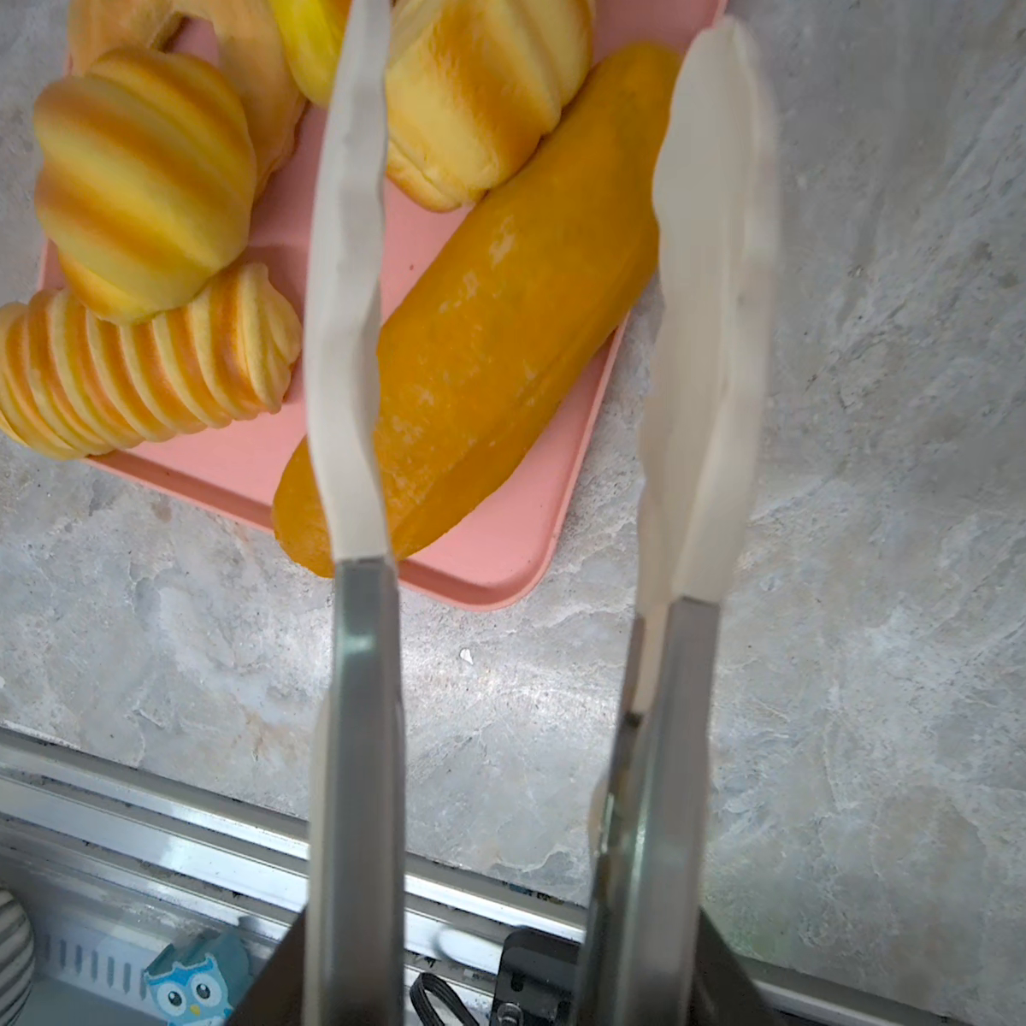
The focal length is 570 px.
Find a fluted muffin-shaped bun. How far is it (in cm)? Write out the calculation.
Pixel: (147, 176)
Edge pixels: (42, 224), (246, 133)
Size in pixels = sqrt((246 - 42)^2 + (224 - 133)^2) = 223 px
Real size ≈ 7.4 cm
Depth = focal length * real size / size in pixels = 570 * 7.4 / 223 = 18.9 cm
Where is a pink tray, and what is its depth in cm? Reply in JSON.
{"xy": [484, 564], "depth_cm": 25.9}
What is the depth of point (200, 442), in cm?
27.9
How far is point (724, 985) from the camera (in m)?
0.064
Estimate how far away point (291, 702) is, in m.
0.292
